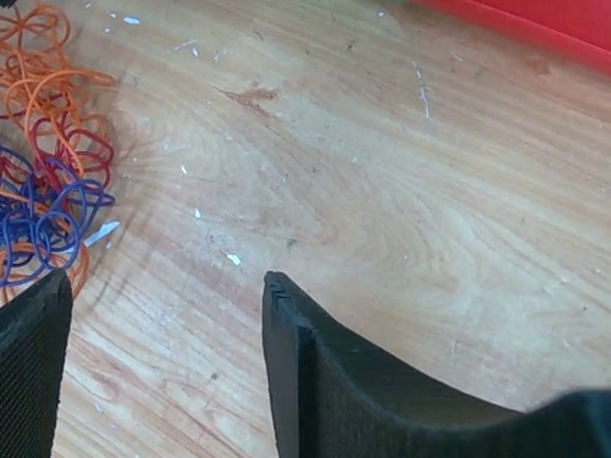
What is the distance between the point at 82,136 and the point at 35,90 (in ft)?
0.11

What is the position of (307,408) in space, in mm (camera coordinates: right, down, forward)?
(0, 25, 91)

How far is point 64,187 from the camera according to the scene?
27.2 centimetres

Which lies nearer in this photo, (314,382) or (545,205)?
(314,382)

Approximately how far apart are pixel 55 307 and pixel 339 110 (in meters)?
0.17

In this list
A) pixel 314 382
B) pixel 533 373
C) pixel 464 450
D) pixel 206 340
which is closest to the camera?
pixel 464 450

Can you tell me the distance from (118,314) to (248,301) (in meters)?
0.06

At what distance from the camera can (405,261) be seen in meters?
0.26

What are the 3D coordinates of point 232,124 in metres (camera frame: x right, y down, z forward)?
(-0.033, -0.046, 0.273)

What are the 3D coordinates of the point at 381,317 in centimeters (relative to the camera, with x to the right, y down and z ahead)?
(2.8, 3.5, 25.6)

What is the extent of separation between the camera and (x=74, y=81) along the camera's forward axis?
28.7 cm

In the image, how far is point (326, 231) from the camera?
26.2 cm

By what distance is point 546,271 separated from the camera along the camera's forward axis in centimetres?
24.8

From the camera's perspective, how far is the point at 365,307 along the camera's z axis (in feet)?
0.84

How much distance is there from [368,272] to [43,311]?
0.17 metres

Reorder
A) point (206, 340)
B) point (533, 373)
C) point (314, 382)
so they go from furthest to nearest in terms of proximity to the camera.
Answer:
point (206, 340) > point (533, 373) > point (314, 382)

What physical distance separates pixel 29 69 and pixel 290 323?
0.25 meters

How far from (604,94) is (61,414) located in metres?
0.26

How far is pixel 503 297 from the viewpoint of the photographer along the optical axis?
0.25m

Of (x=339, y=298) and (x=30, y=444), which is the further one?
(x=339, y=298)

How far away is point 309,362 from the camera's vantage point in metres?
0.09

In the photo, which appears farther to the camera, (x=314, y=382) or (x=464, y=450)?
(x=314, y=382)

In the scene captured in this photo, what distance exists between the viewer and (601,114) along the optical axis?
0.25m
